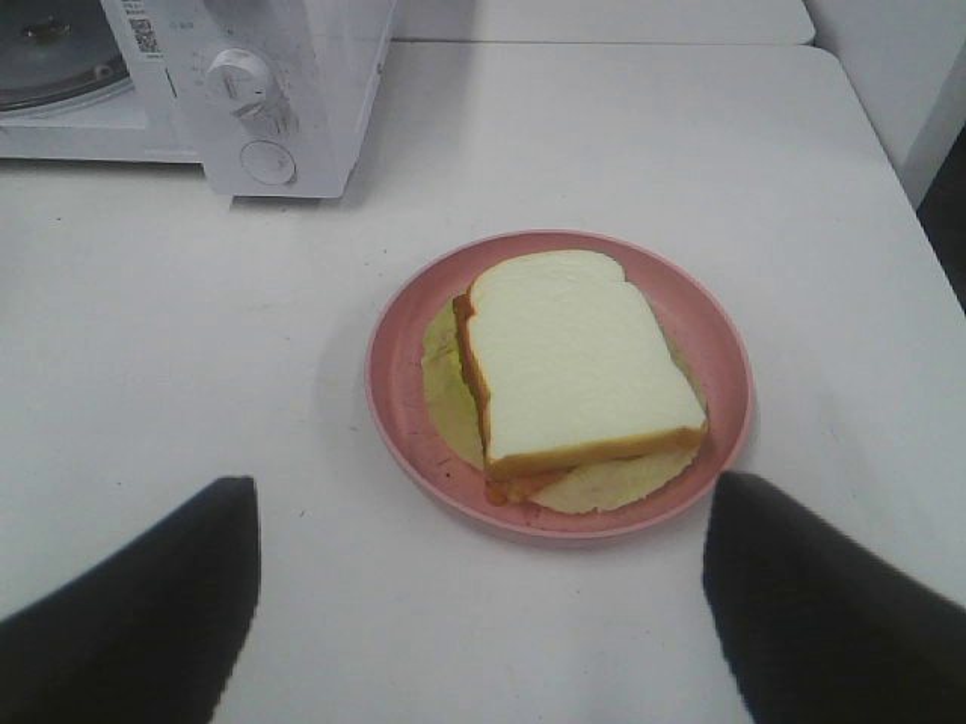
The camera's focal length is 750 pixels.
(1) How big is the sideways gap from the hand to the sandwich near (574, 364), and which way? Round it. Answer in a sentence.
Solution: Seen from the wrist camera, the sandwich near (574, 364) is offset from the fingertips by 5 cm to the right.
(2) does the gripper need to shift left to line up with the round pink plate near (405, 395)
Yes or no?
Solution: Yes
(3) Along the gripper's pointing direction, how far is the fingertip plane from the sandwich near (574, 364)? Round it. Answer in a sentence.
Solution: The along-axis distance from the fingertips to the sandwich near (574, 364) works out to 25 cm.
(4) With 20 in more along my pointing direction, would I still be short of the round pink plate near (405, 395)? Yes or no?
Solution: No
